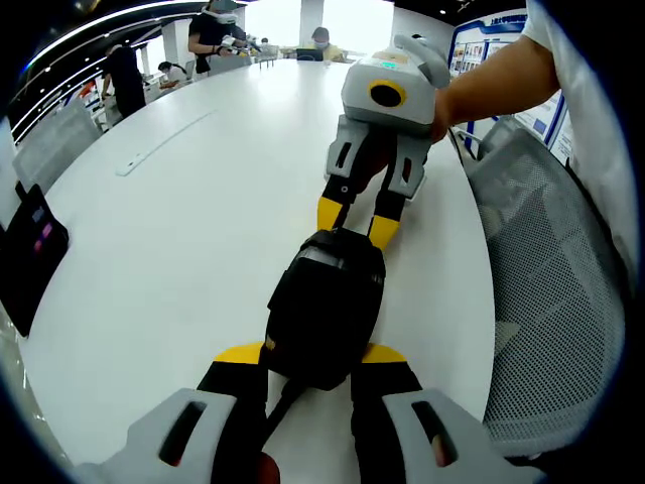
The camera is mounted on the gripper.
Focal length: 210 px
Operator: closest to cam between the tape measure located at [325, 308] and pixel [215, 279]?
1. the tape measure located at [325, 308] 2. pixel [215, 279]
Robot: 1
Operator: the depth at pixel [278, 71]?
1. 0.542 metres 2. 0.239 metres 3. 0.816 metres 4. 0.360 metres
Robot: 3
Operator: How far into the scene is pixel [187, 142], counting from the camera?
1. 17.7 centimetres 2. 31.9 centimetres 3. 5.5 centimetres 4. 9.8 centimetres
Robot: 2
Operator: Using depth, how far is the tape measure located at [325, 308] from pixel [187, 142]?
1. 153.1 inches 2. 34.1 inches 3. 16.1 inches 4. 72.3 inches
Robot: 3
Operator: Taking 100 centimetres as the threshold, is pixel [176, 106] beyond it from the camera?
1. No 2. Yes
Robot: 1
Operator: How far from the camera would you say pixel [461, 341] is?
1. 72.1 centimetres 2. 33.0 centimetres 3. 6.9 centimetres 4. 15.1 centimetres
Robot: 4
